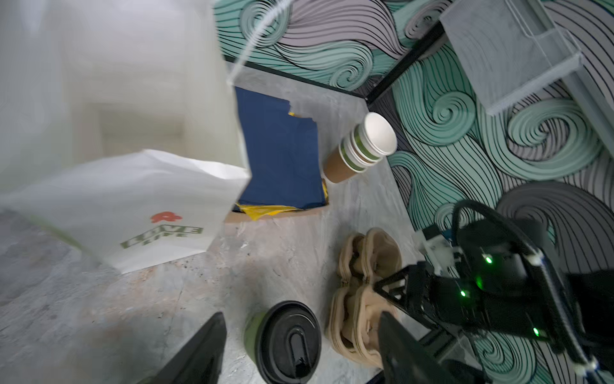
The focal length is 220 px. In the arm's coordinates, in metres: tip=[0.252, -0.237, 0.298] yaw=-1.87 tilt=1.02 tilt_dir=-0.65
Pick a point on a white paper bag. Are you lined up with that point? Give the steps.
White paper bag: pixel (124, 167)
Spot straight below the gripper: (204, 316)
Offset right in the image ≈ -0.086 m
Offset up in the image ≈ 0.068 m
Image right, in the arm's axes = (cos(yaw), sin(yaw)) = (cos(-1.87), sin(-1.87)) = (-0.295, -0.956)
Image up, in the arm's axes = (-sin(yaw), cos(yaw)) = (0.956, -0.295)
Move = offset right × image right + offset up × image up = -0.086 × (-0.295, -0.956) + 0.068 × (0.956, -0.295) = (0.090, 0.062) m
Target = tip + move = (0.252, -0.237) + (0.090, 0.062) = (0.342, -0.175) m
Distance to move = √(0.090² + 0.062²) = 0.109 m
Lined up (within 0.02 m)? 0.109 ≥ 0.02, so no
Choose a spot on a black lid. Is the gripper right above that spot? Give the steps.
Black lid: pixel (288, 340)
Spot straight below the gripper: (204, 316)
Offset right in the image ≈ 0.080 m
Offset up in the image ≈ -0.023 m
Image right, in the arm's axes = (cos(yaw), sin(yaw)) = (cos(-1.87), sin(-1.87)) = (-0.295, -0.956)
Image up, in the arm's axes = (-sin(yaw), cos(yaw)) = (0.956, -0.295)
Move = offset right × image right + offset up × image up = 0.080 × (-0.295, -0.956) + (-0.023) × (0.956, -0.295) = (-0.046, -0.070) m
Target = tip + move = (0.252, -0.237) + (-0.046, -0.070) = (0.206, -0.307) m
Distance to move = √((-0.046)² + (-0.070)²) = 0.084 m
Lined up (within 0.02 m)? 0.084 ≥ 0.02, so no
